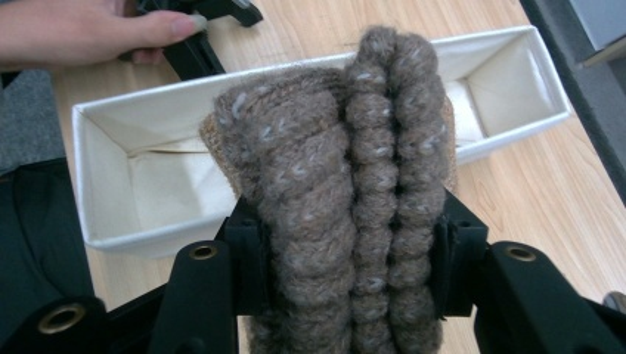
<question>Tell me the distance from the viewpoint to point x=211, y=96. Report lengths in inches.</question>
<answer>I'd say 10.0 inches.</answer>
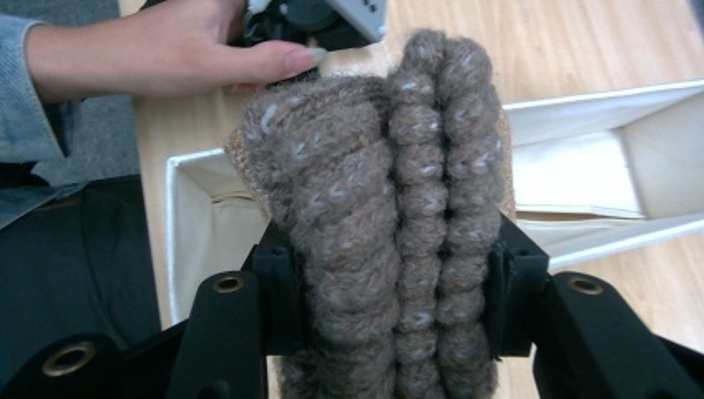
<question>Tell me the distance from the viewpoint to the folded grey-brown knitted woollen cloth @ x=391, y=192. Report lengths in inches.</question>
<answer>I'd say 3.1 inches.</answer>
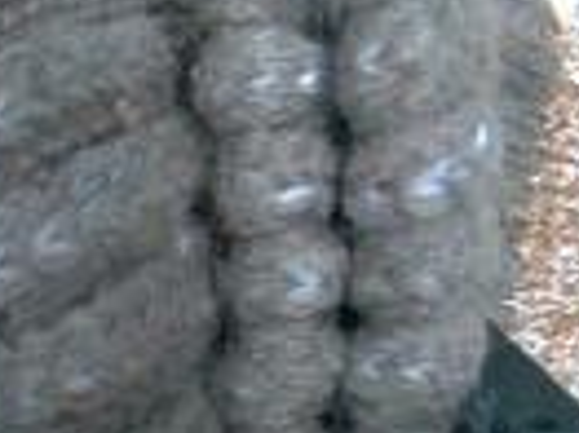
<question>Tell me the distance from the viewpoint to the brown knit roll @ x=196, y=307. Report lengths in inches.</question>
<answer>I'd say 3.1 inches.</answer>
